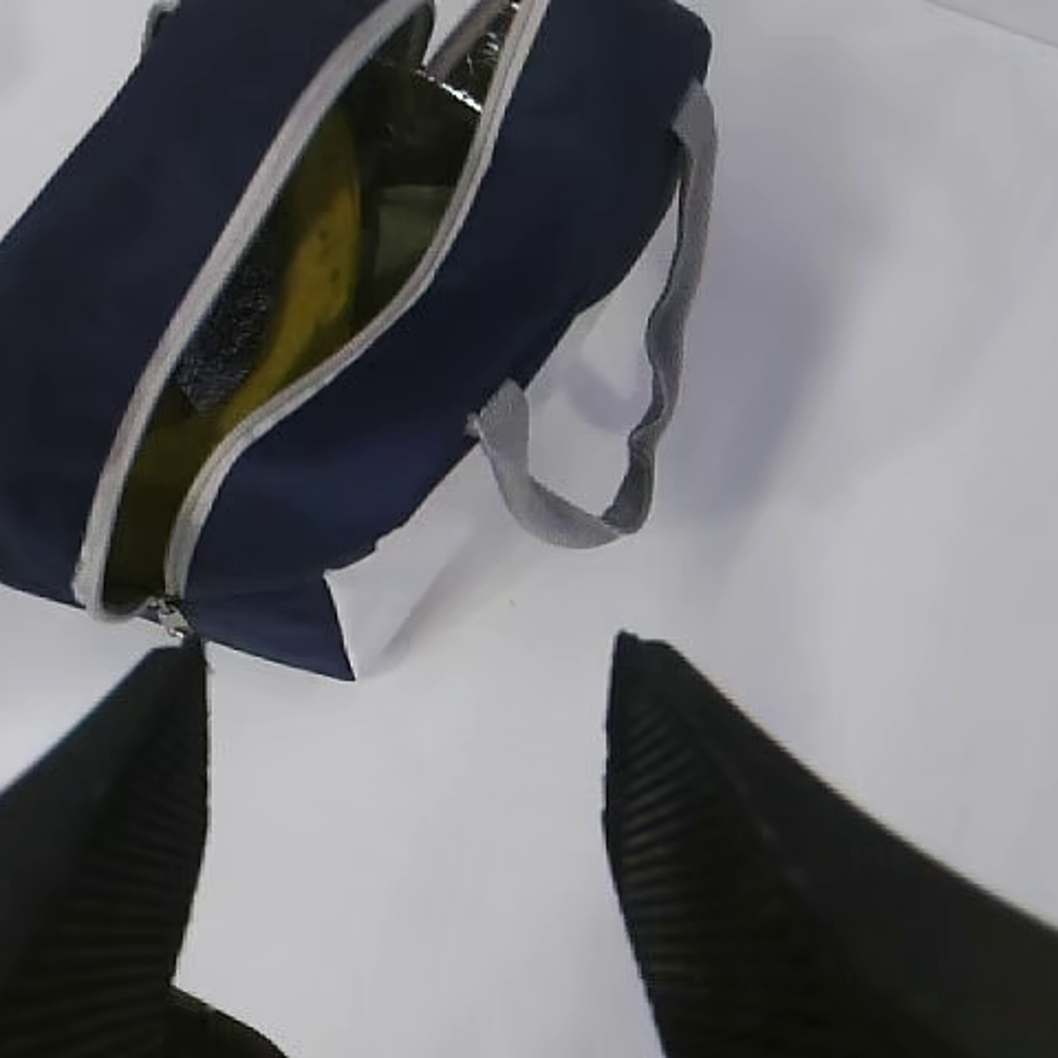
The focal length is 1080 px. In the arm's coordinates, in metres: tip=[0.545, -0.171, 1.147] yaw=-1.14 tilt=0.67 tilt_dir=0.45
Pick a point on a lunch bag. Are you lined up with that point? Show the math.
Lunch bag: pixel (82, 355)
Going straight down, the gripper lands at: (406, 749)
Error right in the image: about -0.085 m
Error up in the image: about 0.102 m
Image right, in the arm's axes = (cos(yaw), sin(yaw)) = (cos(-1.14), sin(-1.14)) = (0.418, -0.909)
Image up, in the arm's axes = (-sin(yaw), cos(yaw)) = (0.909, 0.418)
Move = error right * image right + error up * image up = -0.085 * (0.418, -0.909) + 0.102 * (0.909, 0.418) = (0.057, 0.120) m
Target = tip + move = (0.545, -0.171) + (0.057, 0.120) = (0.602, -0.051) m
Length of the move = sqrt(0.057^2 + 0.120^2) = 0.133 m
Lined up (within 0.02 m)? 0.133 >= 0.02, so no
